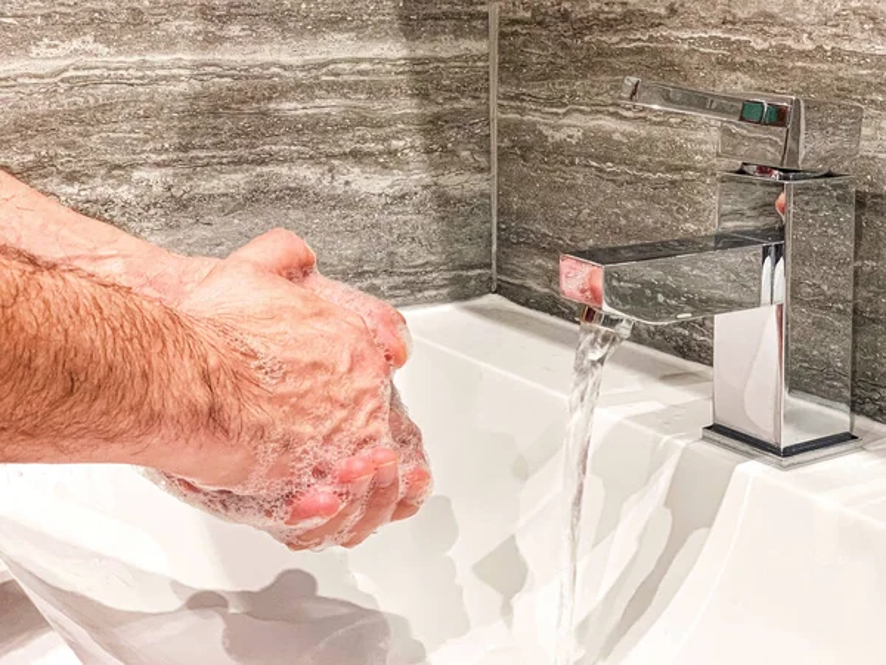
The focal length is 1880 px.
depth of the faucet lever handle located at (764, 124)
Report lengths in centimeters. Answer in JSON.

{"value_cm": 79.8}

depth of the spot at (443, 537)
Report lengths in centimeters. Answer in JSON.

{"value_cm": 95.9}

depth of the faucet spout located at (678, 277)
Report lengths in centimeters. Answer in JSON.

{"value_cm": 80.4}

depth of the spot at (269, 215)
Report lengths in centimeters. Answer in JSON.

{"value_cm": 106.8}

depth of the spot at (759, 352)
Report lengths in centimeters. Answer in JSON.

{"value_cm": 84.8}

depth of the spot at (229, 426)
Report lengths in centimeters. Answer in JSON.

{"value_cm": 75.4}

